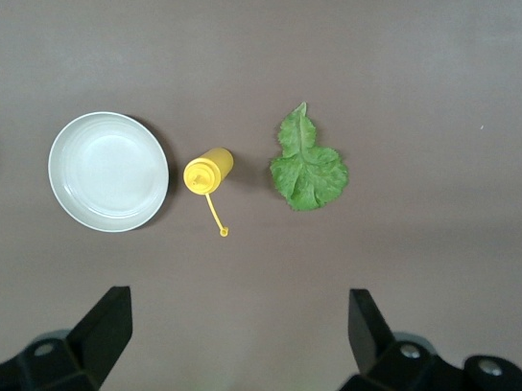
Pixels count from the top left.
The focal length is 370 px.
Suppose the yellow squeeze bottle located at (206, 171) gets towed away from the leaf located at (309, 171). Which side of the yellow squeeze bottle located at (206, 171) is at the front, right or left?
left
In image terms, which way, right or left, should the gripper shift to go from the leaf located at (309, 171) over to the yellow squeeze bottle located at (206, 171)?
left
